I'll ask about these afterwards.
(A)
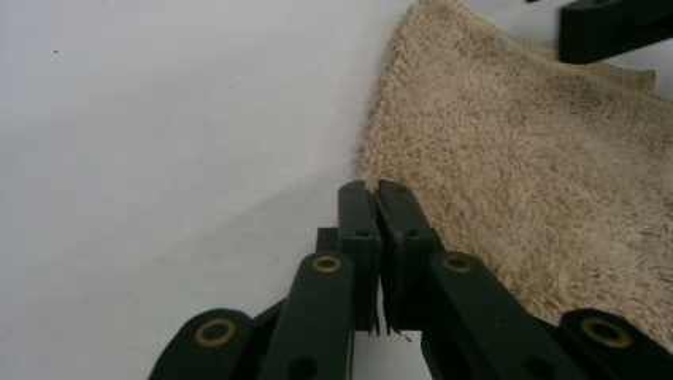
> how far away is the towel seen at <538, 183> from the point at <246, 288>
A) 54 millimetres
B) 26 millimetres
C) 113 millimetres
C) 113 millimetres
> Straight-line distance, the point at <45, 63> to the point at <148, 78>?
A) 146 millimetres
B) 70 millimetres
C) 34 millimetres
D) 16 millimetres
C) 34 millimetres
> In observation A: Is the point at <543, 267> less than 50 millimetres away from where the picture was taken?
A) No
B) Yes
A) No
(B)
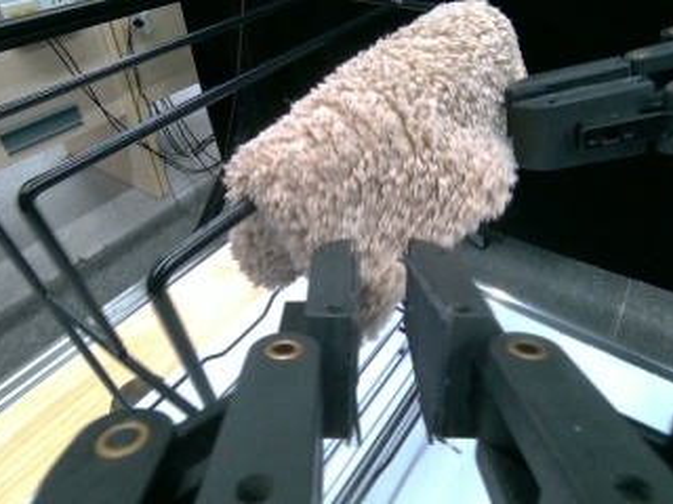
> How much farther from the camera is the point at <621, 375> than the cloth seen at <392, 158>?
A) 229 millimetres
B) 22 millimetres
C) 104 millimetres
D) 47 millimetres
A) 229 millimetres
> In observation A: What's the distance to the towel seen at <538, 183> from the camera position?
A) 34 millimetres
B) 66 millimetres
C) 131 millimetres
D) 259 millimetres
C) 131 millimetres
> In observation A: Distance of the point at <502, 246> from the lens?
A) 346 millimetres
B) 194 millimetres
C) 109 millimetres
C) 109 millimetres
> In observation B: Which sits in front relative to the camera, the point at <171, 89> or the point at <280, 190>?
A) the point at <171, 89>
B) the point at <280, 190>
B) the point at <280, 190>
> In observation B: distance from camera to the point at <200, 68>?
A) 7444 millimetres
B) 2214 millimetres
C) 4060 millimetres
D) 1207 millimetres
D) 1207 millimetres
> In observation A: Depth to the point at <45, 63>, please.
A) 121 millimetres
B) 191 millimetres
A) 121 millimetres
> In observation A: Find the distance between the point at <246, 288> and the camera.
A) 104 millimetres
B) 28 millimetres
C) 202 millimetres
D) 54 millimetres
A) 104 millimetres
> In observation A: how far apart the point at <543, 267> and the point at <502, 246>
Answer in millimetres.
14 millimetres
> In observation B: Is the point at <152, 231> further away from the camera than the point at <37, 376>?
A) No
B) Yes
B) Yes
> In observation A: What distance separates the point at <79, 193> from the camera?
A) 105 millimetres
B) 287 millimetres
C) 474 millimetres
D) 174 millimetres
A) 105 millimetres
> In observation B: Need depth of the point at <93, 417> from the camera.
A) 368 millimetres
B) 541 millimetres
A) 368 millimetres
